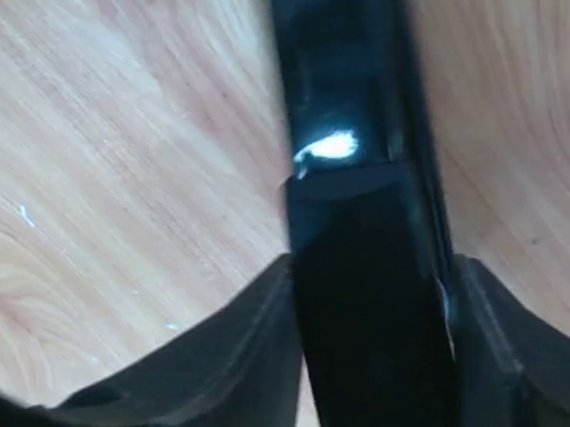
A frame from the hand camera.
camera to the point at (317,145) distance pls From the lens, the point at (317,145) is about 0.128 m away.
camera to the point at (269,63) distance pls From the lens, the point at (269,63) is about 0.173 m away.
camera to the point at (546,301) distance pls From the lens, the point at (546,301) is about 0.183 m away.
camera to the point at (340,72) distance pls From the lens, the point at (340,72) is about 0.125 m away.
